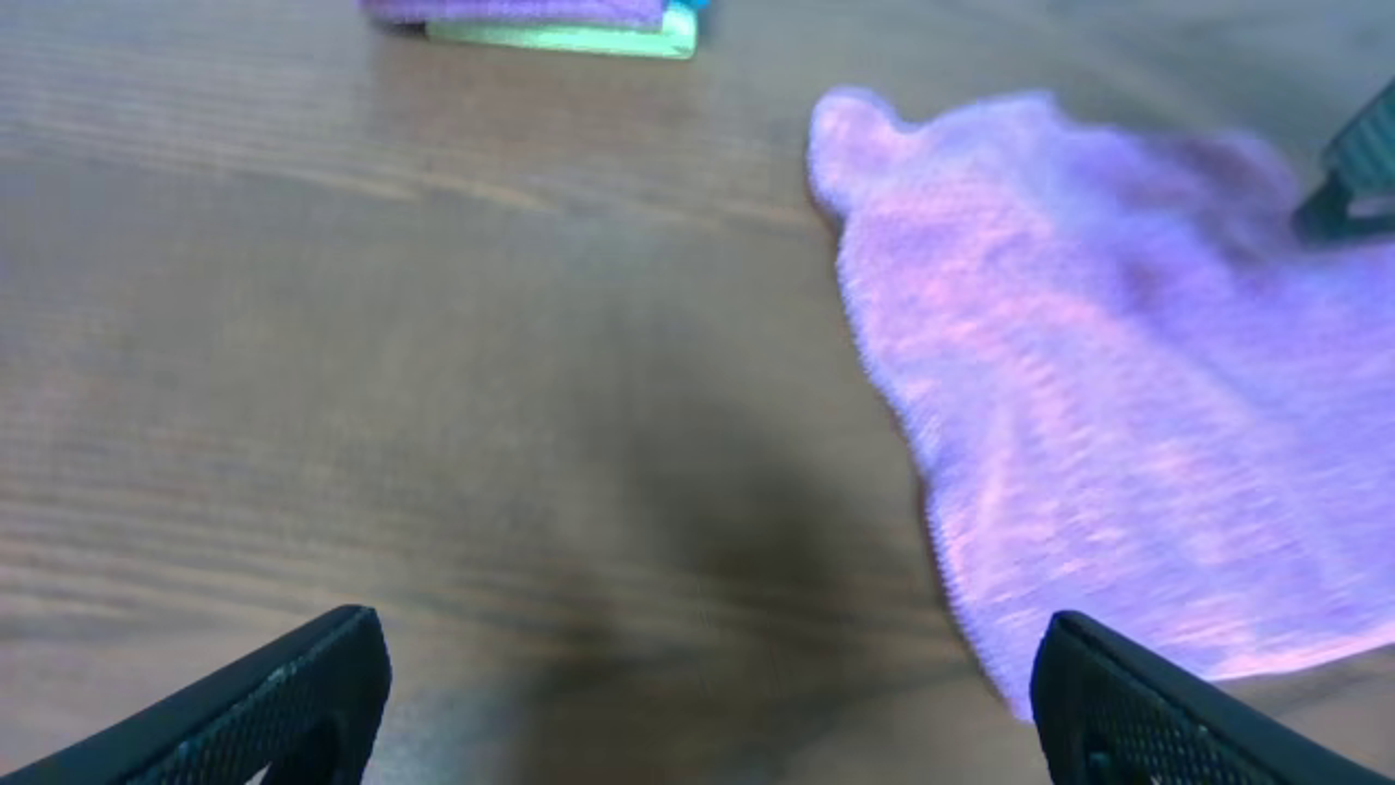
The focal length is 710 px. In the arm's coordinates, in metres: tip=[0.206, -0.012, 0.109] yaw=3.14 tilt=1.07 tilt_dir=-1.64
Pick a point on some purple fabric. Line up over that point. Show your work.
Purple fabric: pixel (1130, 360)
Going straight down, the gripper lands at: (640, 766)
Offset right in the picture ≈ 0.198 m
Offset up in the picture ≈ 0.155 m
Picture right, in the arm's axes = (cos(yaw), sin(yaw)) = (cos(3.14), sin(3.14)) = (-1.000, 0.002)
Picture up, in the arm's axes = (-sin(yaw), cos(yaw)) = (-0.002, -1.000)
Move = offset right * picture right + offset up * picture up = 0.198 * (-1.000, 0.002) + 0.155 * (-0.002, -1.000) = (-0.198, -0.155) m
Target = tip + move = (0.206, -0.012) + (-0.198, -0.155) = (0.008, -0.167) m
Length of the move = sqrt((-0.198)^2 + (-0.155)^2) = 0.251 m
Lined up before moving (within 0.02 m)? 0.251 >= 0.02, so no
